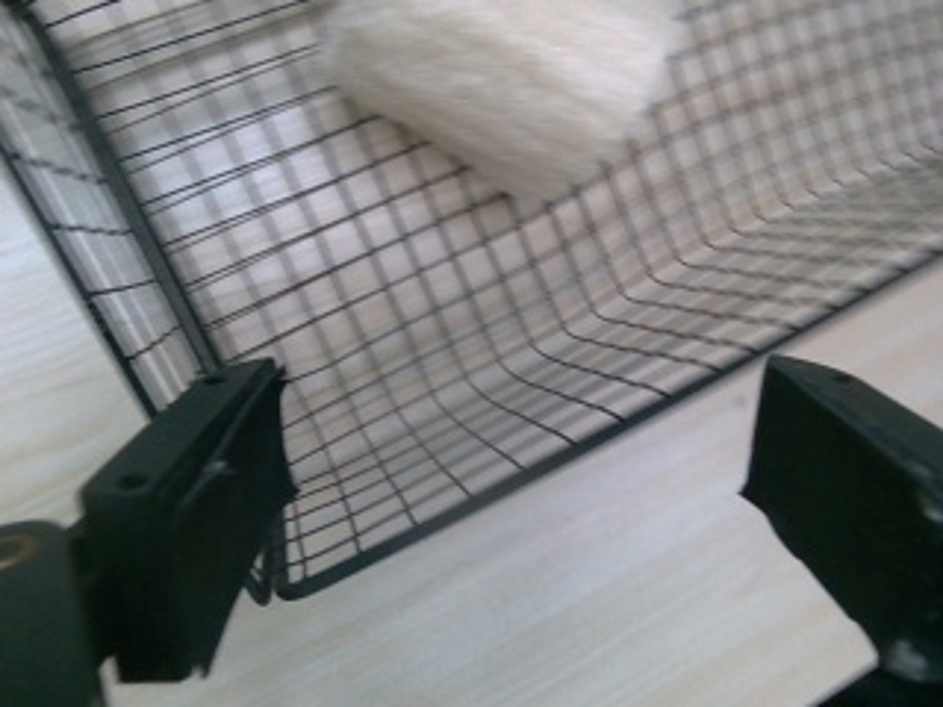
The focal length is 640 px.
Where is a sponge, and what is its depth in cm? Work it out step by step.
Location: (523, 81)
Opposite edges: (358, 104), (649, 104)
Span in the image = 649 − 358 = 291 px
Physical span ≈ 7.8 cm
Distance from the camera = focal length × physical span ÷ span in the image = 640 × 7.8 ÷ 291 = 17.2 cm
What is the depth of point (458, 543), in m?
0.230
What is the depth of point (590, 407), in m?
0.238
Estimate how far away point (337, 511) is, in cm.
21.6
